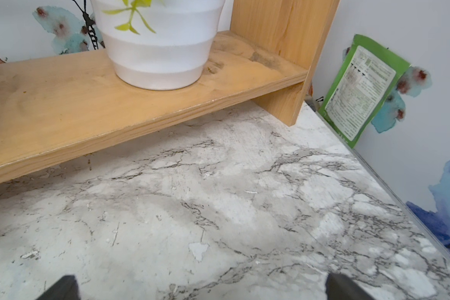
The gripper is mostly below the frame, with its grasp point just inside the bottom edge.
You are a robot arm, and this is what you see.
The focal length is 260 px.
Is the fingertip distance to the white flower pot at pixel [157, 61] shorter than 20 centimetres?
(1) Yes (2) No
1
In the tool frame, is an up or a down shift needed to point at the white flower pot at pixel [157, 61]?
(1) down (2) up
2
